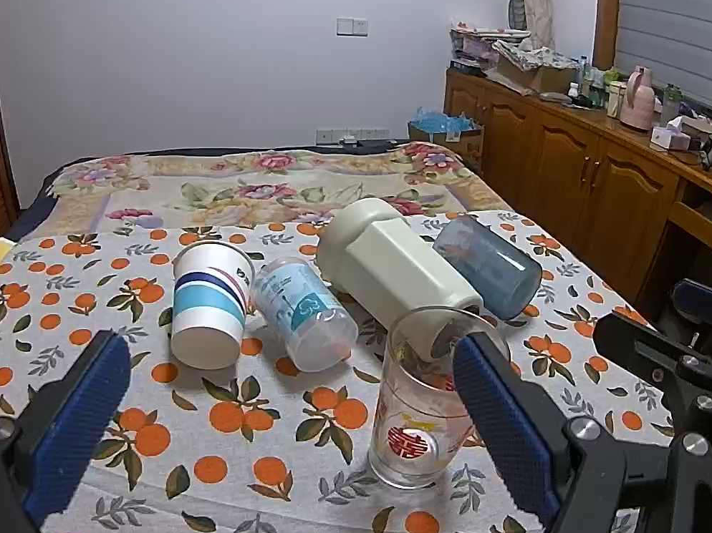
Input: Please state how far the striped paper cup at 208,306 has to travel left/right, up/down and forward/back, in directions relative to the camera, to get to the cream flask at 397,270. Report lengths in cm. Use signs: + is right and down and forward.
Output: (+14.1, -2.2, +2.5)
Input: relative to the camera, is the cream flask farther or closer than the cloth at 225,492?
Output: farther
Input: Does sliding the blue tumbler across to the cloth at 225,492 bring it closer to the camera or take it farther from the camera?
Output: closer
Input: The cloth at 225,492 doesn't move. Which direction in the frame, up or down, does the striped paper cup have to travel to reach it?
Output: down
